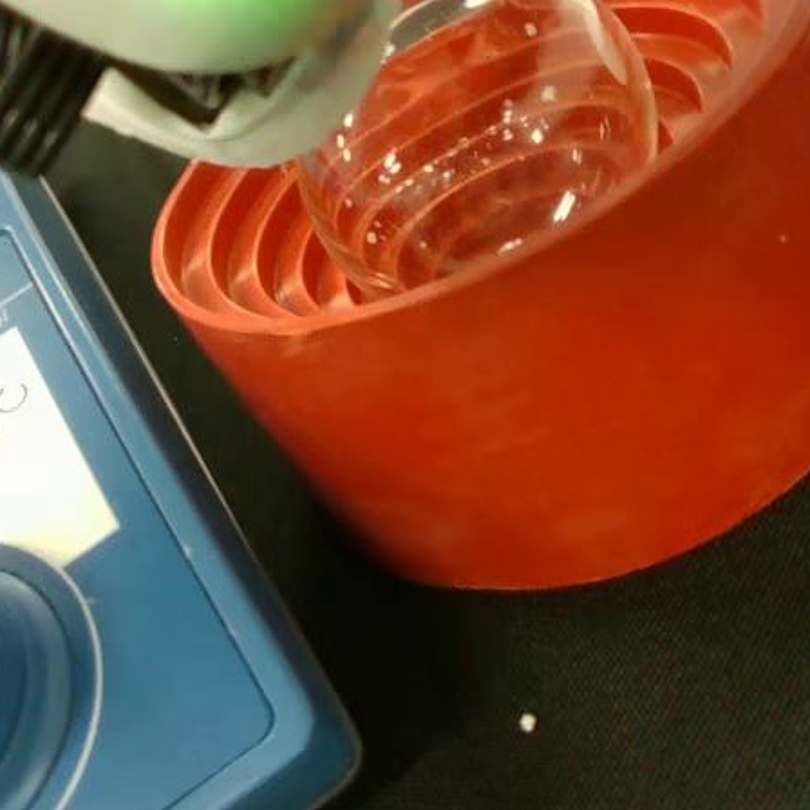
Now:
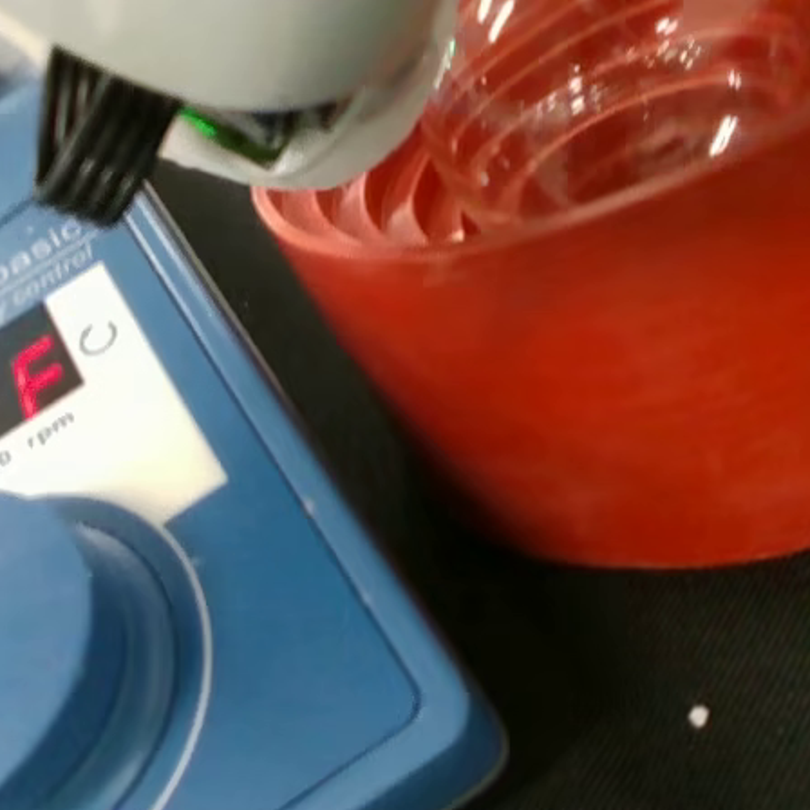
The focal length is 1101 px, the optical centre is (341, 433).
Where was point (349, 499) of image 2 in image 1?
[223, 545]
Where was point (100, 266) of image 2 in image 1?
[14, 330]
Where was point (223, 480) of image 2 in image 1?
[115, 526]
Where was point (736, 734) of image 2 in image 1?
[556, 738]
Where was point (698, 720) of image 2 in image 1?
[528, 726]
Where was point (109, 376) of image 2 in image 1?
[20, 433]
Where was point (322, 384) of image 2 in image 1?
[240, 414]
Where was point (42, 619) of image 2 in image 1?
out of view
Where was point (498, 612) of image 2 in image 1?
[375, 629]
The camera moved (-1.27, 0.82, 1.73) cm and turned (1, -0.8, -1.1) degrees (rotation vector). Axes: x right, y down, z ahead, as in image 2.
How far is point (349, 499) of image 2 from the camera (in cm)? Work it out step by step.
Same point in image 1: (223, 545)
Lens distortion: small
Corrected for the turn = (223, 545) rotated by (-1, 0.8, 1.1) degrees = (236, 562)
Shift in x = 236 − 349 = -113 px
Pixels from centre = 236 − 341 = -105 px
Depth = (focal length × move right − pixels from centre × move ahead) ÷ shift = (1101 × (-1.27) − (-105) × 1.73) ÷ (-113) = (-1398.27 − (-181.65)) ÷ (-113) = -1216.62 ÷ (-113) = 10.8 cm
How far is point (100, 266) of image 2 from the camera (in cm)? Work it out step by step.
Same point in image 1: (14, 330)
Lens distortion: small
Corrected for the turn = (14, 330) rotated by (-1, 0.8, 1.1) degrees = (33, 344)
Shift in y = 344 − 266 = 78 px
Pixels from centre = 344 − 433 = -89 px
Depth = (focal length × move down − pixels from centre × move ahead) ÷ shift = (1101 × 0.82 − (-89) × 1.73) ÷ 78 = (902.82 − (-153.97)) ÷ 78 = 1056.79 ÷ 78 = 13.5 cm
